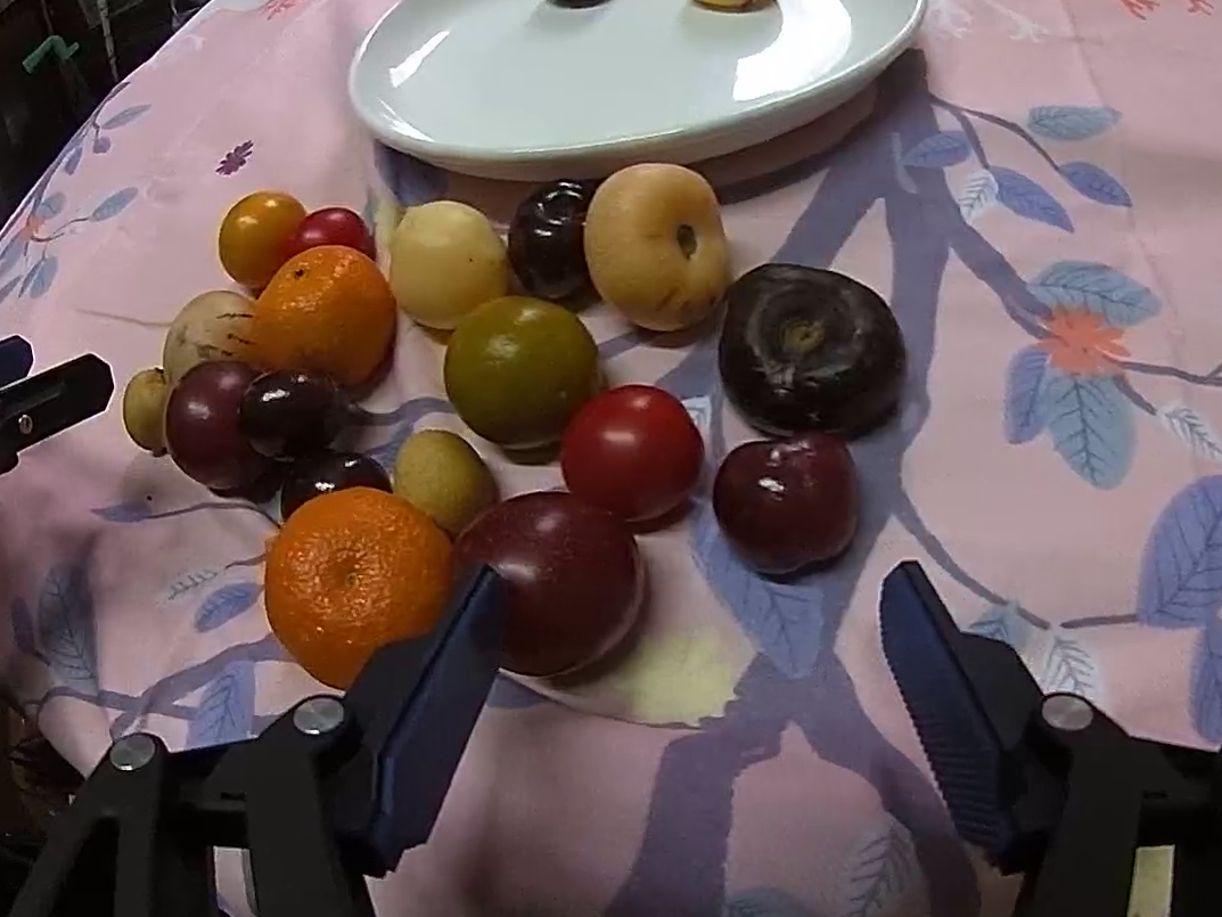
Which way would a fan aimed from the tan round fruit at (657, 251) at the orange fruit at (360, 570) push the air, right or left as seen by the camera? Left
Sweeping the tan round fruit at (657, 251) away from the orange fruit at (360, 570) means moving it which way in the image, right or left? Right
